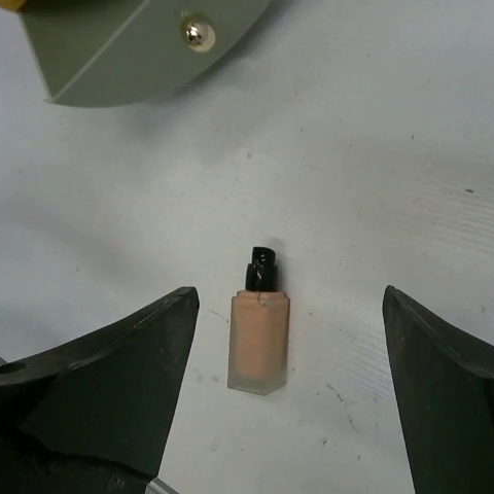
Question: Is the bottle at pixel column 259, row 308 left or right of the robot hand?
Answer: Left

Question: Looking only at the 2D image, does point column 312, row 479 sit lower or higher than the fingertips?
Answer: Lower

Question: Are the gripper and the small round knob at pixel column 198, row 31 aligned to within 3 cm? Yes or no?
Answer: No

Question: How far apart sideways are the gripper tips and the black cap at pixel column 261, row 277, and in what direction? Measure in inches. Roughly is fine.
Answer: Left by 1 in

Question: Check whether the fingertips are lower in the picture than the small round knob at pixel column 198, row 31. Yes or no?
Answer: Yes

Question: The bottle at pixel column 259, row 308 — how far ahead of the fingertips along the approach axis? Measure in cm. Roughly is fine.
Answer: 6 cm

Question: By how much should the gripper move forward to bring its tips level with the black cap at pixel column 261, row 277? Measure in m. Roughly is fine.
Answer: 0.08 m

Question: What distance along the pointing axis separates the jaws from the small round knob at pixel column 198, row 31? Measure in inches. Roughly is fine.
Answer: 8 in

